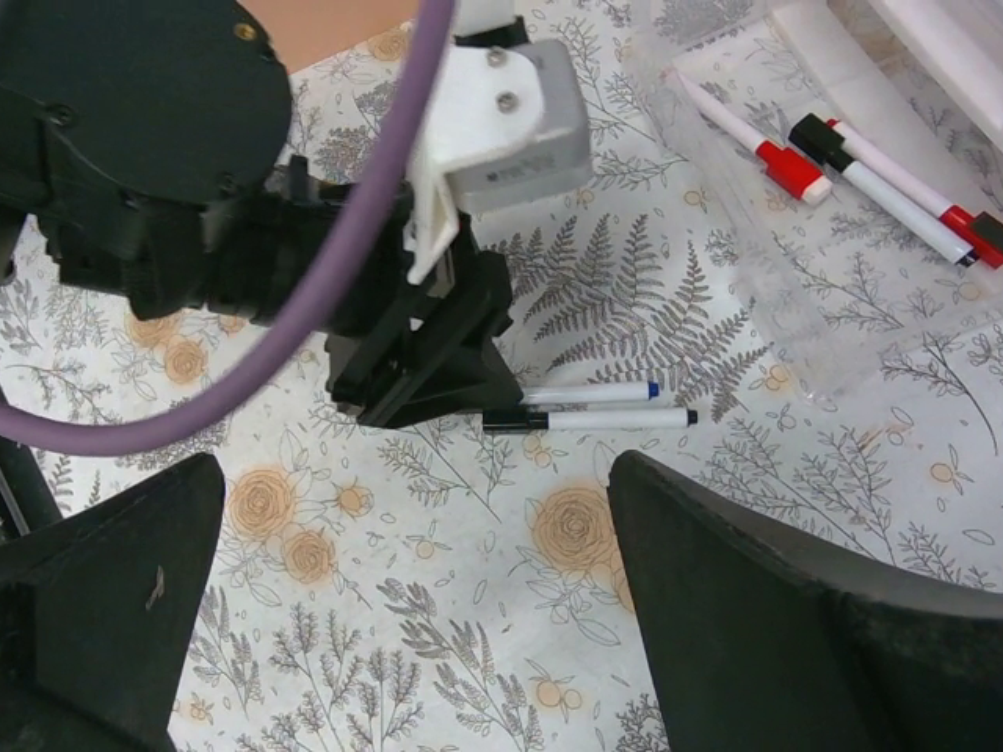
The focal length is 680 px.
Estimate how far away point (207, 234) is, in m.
0.179
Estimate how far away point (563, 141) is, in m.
0.189
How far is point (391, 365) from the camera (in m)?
0.268
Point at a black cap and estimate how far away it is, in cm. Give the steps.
Location: (815, 140)
Endpoints: (798, 124), (847, 165)
Size in the image = √((847 − 798)² + (165 − 124)²) = 64 px
True size ≈ 3.1 cm
Distance = focal length × true size ÷ size in the image = 680 × 3.1 ÷ 64 = 32.9 cm
